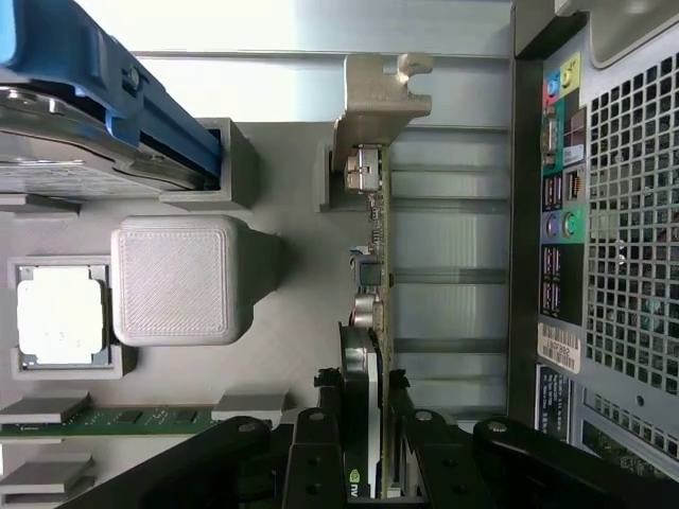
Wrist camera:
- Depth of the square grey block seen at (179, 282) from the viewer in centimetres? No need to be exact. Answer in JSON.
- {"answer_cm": 9}
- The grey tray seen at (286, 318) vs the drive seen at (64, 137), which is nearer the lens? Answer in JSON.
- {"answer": "drive"}
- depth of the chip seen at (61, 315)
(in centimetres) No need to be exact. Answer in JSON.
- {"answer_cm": 22}
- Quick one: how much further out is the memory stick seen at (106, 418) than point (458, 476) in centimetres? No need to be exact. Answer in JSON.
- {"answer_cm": 14}
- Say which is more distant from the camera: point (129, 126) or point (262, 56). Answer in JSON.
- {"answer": "point (262, 56)"}
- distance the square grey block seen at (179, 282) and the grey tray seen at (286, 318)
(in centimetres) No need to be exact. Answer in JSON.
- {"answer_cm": 15}
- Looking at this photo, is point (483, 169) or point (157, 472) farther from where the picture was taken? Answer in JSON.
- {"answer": "point (483, 169)"}
